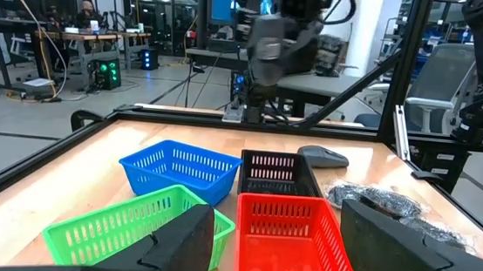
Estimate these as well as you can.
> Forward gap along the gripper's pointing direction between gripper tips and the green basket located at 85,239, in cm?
14.8 cm
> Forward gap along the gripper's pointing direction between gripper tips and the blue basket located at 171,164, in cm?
37.8 cm
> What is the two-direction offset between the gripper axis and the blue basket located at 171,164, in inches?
left 6.0 in, down 4.9 in
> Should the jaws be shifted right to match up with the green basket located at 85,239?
no
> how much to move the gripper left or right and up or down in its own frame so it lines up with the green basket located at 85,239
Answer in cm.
left 18.1 cm, down 12.1 cm
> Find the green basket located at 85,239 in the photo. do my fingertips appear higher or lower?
higher
